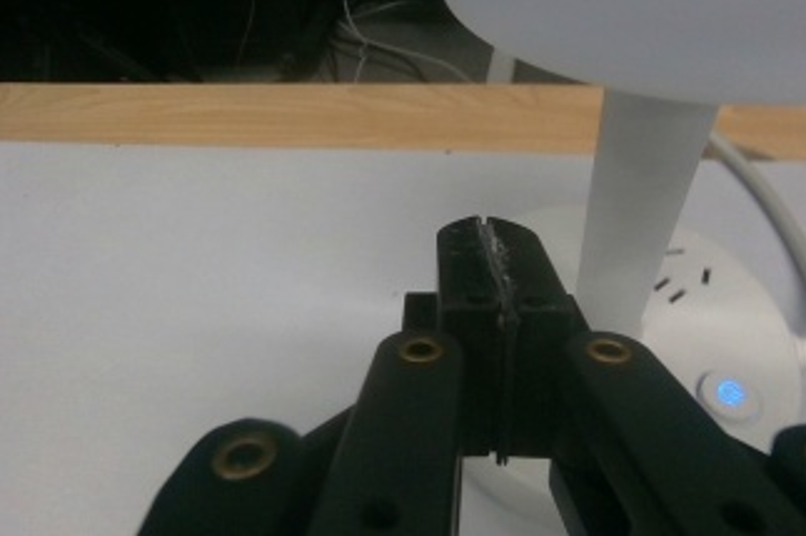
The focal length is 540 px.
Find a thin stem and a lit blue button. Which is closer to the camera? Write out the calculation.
Thin stem: at (642, 200), depth ≈ 12.6 cm
Lit blue button: at (729, 395), depth ≈ 15.6 cm
Depths: 12.6 < 15.6
Closer: thin stem
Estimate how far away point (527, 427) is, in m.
0.080
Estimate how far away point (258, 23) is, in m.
1.365
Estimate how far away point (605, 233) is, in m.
0.138
